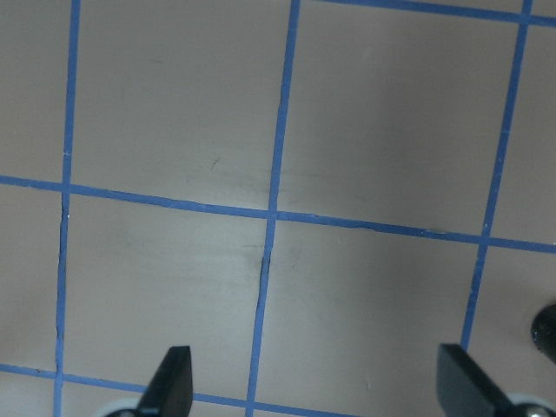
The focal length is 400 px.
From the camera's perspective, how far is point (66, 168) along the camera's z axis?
463 mm

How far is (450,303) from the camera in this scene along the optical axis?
1.520 ft

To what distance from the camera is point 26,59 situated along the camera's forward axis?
0.45 meters

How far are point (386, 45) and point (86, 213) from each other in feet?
1.27

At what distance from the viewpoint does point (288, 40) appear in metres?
0.43

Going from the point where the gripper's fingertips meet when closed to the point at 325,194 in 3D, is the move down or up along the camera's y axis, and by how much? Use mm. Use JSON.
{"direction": "up", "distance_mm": 74}

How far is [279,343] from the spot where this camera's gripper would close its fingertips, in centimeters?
33.6

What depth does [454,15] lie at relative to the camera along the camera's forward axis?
421mm

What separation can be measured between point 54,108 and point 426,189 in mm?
429

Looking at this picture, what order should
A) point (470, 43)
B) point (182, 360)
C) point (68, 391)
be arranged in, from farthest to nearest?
point (68, 391)
point (470, 43)
point (182, 360)

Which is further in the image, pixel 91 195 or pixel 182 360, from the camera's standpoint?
pixel 91 195

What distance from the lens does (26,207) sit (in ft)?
1.55

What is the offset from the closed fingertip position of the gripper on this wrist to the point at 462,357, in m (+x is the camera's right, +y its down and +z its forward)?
(0.048, -0.009, -0.028)

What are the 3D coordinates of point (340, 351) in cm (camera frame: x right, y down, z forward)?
(7.0, 17.1, 47.7)

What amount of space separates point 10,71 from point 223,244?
1.015 ft

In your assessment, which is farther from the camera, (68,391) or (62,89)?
(68,391)

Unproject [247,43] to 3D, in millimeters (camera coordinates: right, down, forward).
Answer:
(-37, -179, 435)

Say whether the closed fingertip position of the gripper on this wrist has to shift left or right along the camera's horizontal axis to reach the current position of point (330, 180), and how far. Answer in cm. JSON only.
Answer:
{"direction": "right", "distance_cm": 4.3}

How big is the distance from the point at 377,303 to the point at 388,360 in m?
0.07

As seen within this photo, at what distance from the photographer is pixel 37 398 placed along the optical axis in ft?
1.66

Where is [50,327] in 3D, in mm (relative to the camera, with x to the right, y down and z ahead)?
(-283, 147, 491)

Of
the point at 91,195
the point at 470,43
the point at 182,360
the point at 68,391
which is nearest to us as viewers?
the point at 182,360

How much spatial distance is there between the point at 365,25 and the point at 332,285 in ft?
0.95

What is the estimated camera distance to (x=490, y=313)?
46.3cm

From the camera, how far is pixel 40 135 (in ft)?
1.51

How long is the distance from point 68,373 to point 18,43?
39.5 cm

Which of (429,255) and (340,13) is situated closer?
(340,13)
